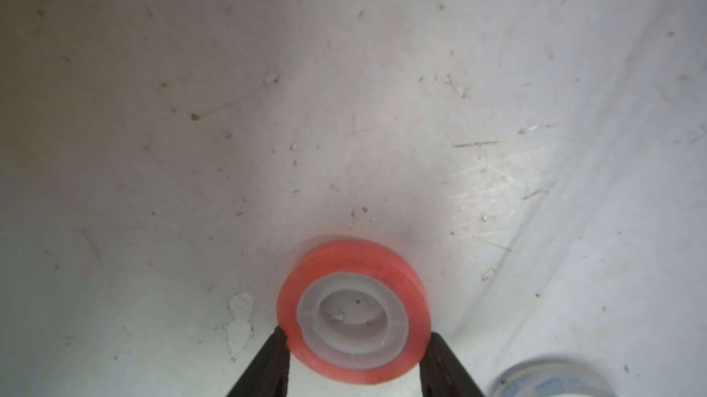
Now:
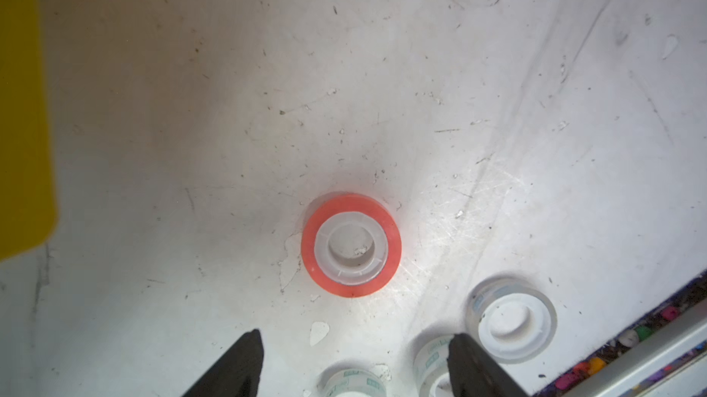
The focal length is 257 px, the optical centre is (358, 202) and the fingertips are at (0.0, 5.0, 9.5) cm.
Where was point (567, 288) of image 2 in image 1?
[652, 381]
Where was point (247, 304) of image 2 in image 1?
[192, 370]
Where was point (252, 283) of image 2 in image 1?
[194, 348]
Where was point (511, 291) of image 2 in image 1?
[563, 389]
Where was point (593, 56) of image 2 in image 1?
out of view
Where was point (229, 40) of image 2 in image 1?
out of view
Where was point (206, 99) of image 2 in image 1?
[77, 97]
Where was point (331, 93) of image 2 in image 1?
[270, 82]
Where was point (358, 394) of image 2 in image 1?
out of view
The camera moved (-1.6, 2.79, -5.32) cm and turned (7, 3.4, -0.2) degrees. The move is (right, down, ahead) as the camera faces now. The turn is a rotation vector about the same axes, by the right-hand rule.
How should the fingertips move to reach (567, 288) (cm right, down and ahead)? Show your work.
Same point in image 1: (652, 381)
Lens distortion: small
Corrected for the turn = (652, 381) rotated by (-7, -3.4, 0.2) degrees = (644, 419)
Disparity in y = 419 - 288 = 131 px
Pixels from centre = 419 - 202 = 217 px
Depth = (focal length * move down - pixels from centre * move ahead) / disparity = (257 * 2.79 - 217 * (-5.32)) / 131 = (717.03 - (-1154.44)) / 131 = 1871.47 / 131 = 14.3 cm
Right of the camera ≈ 11.7 cm
Down from the camera ≈ 4.5 cm
Offset = (right, down, depth) - fingertips = (11.7, 4.5, 14.3) - (0.0, 5.0, 9.5) = (11.7, -0.5, 4.8) cm
Between the fingers? no
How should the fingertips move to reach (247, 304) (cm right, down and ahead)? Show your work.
Same point in image 1: (192, 370)
Lens distortion: small
Corrected for the turn = (192, 370) rotated by (-7, -3.4, 0.2) degrees = (151, 427)
Disparity in y = 427 - 304 = 123 px
Pixels from centre = 427 - 202 = 225 px
Depth = (focal length * move down - pixels from centre * move ahead) / disparity = (257 * 2.79 - 225 * (-5.32)) / 123 = (717.03 - (-1197)) / 123 = 1914.03 / 123 = 15.6 cm
Right of the camera ≈ -6.7 cm
Down from the camera ≈ 5.8 cm
Offset = (right, down, depth) - fingertips = (-6.7, 5.8, 15.6) - (0.0, 5.0, 9.5) = (-6.7, 0.8, 6.1) cm
Between the fingers? no
